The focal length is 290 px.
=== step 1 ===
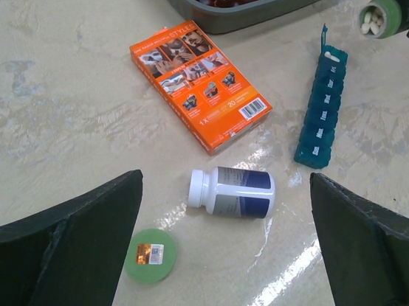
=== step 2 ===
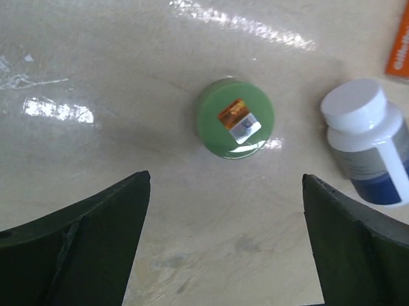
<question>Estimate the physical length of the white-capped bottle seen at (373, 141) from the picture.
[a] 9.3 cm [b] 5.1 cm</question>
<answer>a</answer>
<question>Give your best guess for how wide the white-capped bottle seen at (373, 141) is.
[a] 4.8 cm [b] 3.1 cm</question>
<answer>a</answer>
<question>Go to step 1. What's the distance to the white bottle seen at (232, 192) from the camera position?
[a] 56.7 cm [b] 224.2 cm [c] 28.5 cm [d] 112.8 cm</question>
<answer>c</answer>
